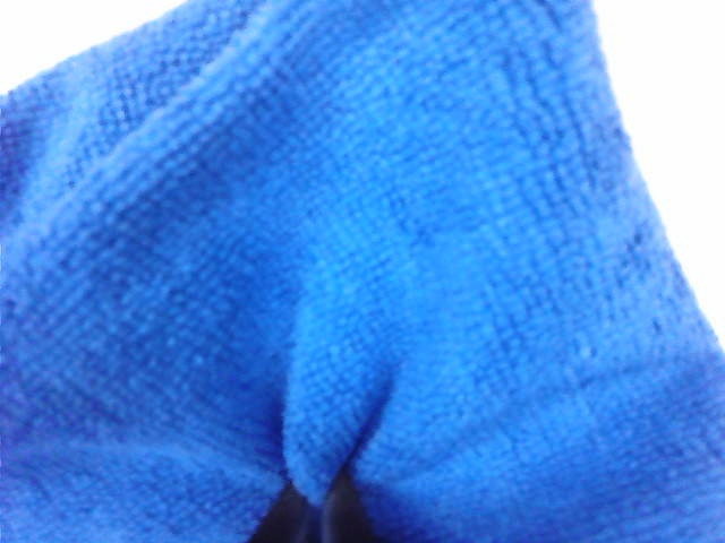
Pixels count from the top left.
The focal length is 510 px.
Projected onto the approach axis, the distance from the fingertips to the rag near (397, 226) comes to 11mm.
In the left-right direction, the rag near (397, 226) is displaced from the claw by 13mm to the right.
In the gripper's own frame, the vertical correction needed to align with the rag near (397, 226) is 45mm up.
